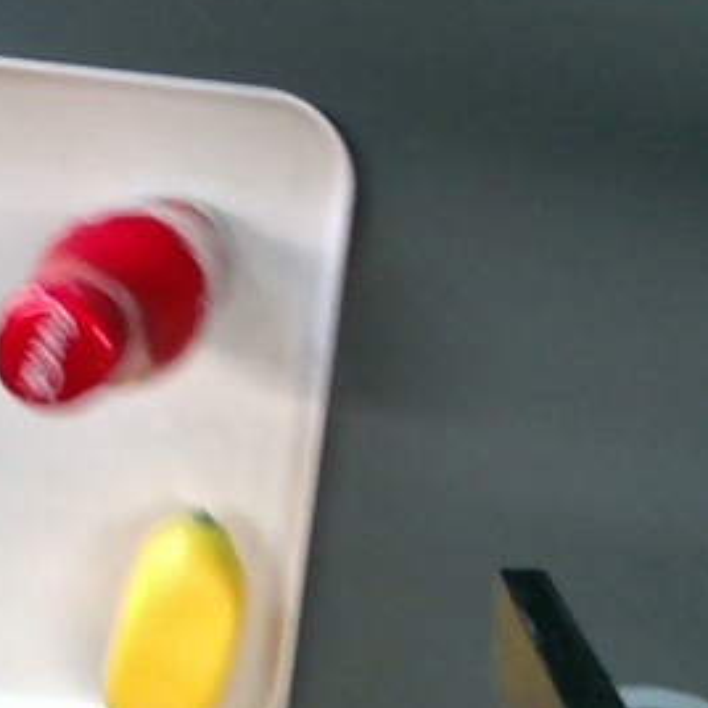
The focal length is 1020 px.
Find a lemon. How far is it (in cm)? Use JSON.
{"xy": [186, 593], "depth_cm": 37.5}
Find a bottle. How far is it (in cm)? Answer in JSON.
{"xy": [114, 302], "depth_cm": 24.1}
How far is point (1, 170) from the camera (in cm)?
40.3
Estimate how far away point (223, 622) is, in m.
0.375
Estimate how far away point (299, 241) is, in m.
0.400
